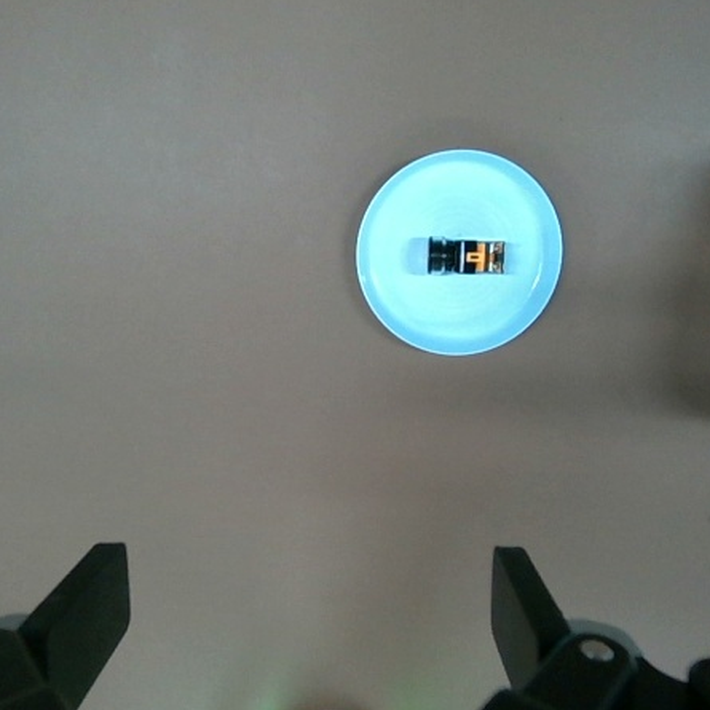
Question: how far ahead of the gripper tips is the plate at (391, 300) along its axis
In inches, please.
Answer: 17 in more.

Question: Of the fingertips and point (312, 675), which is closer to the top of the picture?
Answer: The fingertips are nearer the top of the picture than point (312, 675).

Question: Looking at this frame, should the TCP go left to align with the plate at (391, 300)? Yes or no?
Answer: No.

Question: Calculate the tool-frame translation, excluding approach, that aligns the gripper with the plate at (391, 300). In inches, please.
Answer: It's 2 in to the right and 3 in up in the gripper's frame.

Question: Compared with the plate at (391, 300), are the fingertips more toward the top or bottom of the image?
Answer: The fingertips are closer to the bottom edge than the plate at (391, 300).

